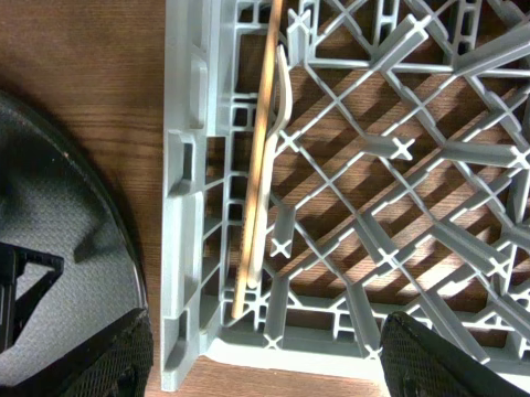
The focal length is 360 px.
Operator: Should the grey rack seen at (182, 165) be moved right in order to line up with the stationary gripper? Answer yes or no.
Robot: yes
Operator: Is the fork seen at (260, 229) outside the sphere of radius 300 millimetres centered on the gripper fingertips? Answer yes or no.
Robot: no
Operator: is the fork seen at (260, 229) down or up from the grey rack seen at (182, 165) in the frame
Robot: down
